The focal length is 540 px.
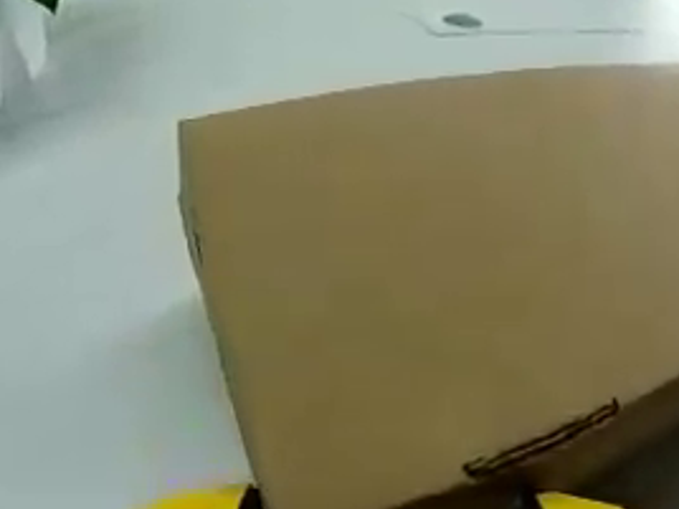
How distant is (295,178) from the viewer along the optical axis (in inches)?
6.29

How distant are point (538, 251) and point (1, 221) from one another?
0.32m

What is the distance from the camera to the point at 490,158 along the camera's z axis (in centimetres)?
16.7

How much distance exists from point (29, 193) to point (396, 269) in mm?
292

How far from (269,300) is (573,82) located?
0.16 m

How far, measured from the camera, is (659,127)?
7.28 inches

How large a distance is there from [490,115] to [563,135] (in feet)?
0.09

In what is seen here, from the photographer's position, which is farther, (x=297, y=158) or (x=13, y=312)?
(x=13, y=312)

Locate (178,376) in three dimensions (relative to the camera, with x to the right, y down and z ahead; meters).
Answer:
(-0.070, 0.052, 0.220)

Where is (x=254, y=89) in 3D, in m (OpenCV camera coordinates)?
(-0.067, -0.126, 0.396)

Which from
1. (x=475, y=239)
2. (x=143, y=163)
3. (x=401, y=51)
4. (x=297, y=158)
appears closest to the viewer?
(x=475, y=239)

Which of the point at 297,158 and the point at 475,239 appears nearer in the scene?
the point at 475,239

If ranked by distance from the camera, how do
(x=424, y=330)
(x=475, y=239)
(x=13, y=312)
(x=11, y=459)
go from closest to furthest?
1. (x=424, y=330)
2. (x=475, y=239)
3. (x=11, y=459)
4. (x=13, y=312)

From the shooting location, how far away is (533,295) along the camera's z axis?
0.418 feet

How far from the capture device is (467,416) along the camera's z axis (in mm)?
105

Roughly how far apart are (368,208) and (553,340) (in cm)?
6.2

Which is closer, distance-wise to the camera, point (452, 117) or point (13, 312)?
point (452, 117)

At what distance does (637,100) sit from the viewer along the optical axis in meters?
0.20

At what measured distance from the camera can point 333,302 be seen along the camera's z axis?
127 mm

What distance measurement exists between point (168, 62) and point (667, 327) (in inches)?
17.59

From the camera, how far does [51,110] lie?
395 mm

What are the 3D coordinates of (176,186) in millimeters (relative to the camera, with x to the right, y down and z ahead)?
(-100, -41, 314)

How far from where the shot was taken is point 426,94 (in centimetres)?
19.4
